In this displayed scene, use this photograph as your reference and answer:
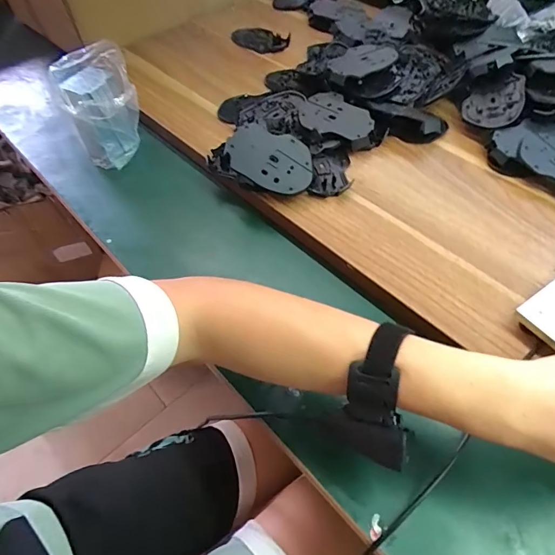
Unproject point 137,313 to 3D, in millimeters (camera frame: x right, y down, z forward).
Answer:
(-100, 26, 299)

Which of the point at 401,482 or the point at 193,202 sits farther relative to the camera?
the point at 193,202

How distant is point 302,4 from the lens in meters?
0.832

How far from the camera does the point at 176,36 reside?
75.8 centimetres

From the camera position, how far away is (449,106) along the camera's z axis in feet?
2.028

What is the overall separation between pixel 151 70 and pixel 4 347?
57.7 cm

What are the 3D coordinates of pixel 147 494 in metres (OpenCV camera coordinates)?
(-0.160, 0.266, 0.516)

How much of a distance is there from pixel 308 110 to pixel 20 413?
1.639ft

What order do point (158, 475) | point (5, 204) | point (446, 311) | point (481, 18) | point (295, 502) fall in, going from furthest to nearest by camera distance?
point (5, 204) > point (481, 18) > point (158, 475) > point (295, 502) > point (446, 311)

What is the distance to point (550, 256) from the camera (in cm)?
46.8

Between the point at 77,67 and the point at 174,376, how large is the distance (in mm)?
837

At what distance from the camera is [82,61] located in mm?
529

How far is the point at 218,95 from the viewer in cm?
67.8

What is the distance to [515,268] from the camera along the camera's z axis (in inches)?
18.18

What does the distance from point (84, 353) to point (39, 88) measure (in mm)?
663

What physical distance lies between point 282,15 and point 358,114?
0.402 meters

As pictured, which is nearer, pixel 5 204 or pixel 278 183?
pixel 278 183

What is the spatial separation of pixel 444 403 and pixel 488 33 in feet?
2.356

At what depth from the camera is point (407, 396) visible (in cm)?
29.1

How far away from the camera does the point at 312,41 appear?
0.756 metres

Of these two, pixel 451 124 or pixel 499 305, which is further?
pixel 451 124

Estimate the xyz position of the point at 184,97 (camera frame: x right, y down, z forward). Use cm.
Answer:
(-14.2, -27.4, 63.8)

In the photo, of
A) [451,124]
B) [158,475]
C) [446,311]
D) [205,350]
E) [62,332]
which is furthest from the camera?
[451,124]
